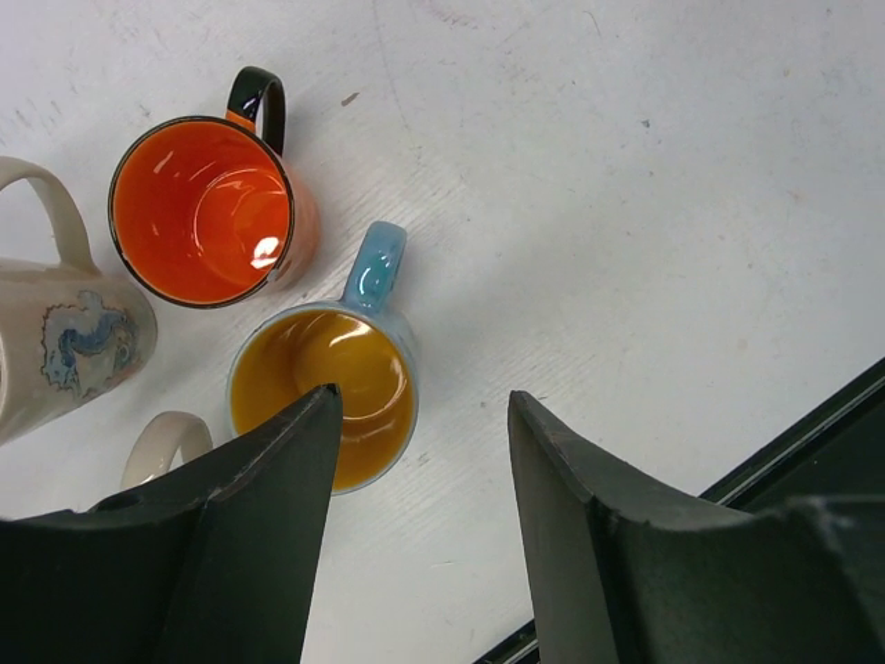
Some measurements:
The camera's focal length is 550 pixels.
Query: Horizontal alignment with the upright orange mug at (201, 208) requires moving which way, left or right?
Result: Left.
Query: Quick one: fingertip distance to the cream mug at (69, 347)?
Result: Approx. 190mm.
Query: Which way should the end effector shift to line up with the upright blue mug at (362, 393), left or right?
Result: Left.
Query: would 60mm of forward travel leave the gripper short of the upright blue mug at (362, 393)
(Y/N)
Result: Y.
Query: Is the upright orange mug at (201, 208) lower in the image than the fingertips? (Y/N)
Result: N.
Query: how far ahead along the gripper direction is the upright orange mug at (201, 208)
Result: Approx. 181mm.
